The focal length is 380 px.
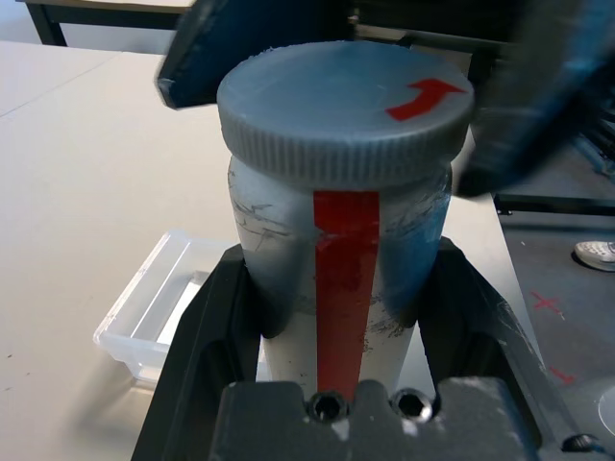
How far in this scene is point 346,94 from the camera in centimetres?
7.3

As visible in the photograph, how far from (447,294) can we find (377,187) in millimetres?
35

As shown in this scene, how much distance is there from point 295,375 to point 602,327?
54.04 inches

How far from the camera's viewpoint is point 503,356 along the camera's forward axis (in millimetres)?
71

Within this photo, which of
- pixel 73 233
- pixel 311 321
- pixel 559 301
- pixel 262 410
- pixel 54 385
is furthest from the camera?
pixel 559 301

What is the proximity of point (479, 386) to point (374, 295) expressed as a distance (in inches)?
1.14

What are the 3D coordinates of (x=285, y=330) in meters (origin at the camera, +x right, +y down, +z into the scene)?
(-0.006, 0.025, 0.098)

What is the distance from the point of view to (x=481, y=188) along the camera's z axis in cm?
7.0

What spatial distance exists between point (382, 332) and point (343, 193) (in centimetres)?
4.5

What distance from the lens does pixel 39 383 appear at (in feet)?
0.704

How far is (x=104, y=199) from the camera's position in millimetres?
352

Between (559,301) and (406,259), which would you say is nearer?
(406,259)

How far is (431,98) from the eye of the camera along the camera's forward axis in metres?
0.071

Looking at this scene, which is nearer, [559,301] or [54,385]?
[54,385]

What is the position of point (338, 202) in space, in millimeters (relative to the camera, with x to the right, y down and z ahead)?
(6, -6, 69)

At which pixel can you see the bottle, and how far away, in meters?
(336, 279), 0.081 meters

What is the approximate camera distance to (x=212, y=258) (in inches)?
11.07

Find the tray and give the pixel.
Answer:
[158,303]

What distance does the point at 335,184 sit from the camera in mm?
66
